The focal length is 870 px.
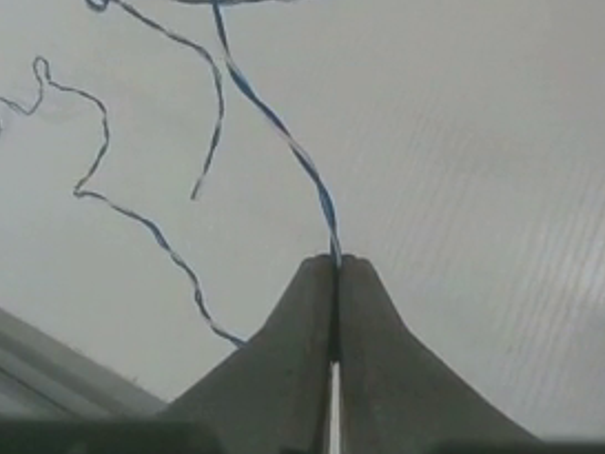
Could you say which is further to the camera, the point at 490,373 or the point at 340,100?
the point at 340,100

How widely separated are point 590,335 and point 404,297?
82 millimetres

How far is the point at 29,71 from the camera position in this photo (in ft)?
1.635

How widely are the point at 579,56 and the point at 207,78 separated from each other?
187 mm

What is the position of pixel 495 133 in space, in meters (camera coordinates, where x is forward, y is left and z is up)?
(0.382, -0.087, 0.042)

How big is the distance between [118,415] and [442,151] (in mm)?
212

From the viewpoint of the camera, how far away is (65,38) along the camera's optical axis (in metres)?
0.490

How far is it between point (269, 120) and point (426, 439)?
0.363 m

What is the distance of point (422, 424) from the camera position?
0.079m

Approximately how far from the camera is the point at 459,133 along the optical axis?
38.9 cm

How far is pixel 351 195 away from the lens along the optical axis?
0.408 meters

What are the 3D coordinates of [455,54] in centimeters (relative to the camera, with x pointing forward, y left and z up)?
(39.4, -7.1, 8.0)

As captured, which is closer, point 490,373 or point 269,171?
point 490,373

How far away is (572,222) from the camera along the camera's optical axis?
1.195 ft

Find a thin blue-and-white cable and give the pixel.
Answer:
[271,114]

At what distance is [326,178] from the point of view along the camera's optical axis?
1.360ft

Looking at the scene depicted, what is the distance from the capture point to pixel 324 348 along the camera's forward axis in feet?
0.336

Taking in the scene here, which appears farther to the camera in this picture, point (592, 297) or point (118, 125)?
point (118, 125)
